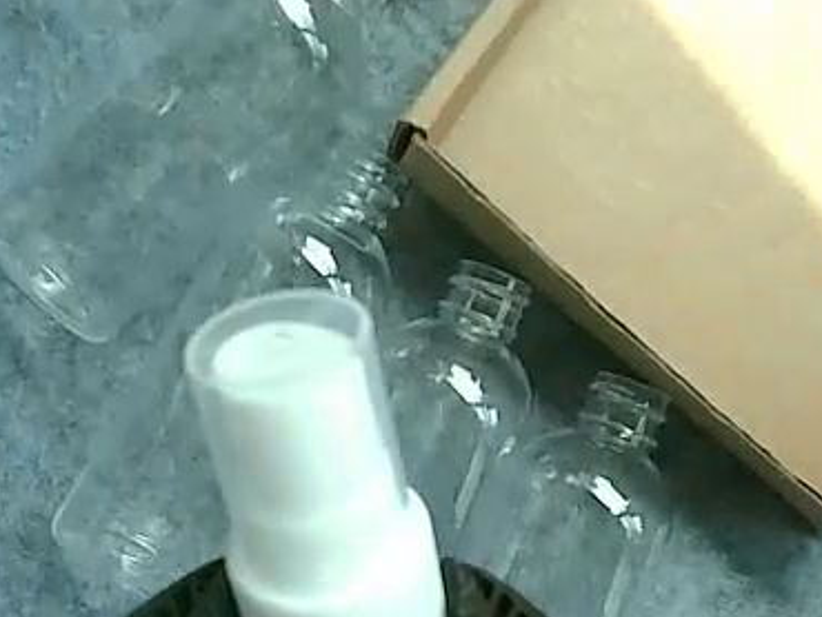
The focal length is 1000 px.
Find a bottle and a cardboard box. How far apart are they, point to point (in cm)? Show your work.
Bottle: pixel (463, 398), depth ~ 25.4 cm
Cardboard box: pixel (749, 114), depth ~ 25.3 cm
Gap in the image plane ~ 10.1 cm
Depth gap = 25.4 - 25.3 = 0.1 cm
Total distance = sqrt(gap in the image plane**2 + depth gap**2) = sqrt(10.1**2 + 0.1**2) = 10.1 cm
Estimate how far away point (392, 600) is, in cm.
11.4
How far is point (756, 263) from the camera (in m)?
0.255
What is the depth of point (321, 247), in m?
0.250
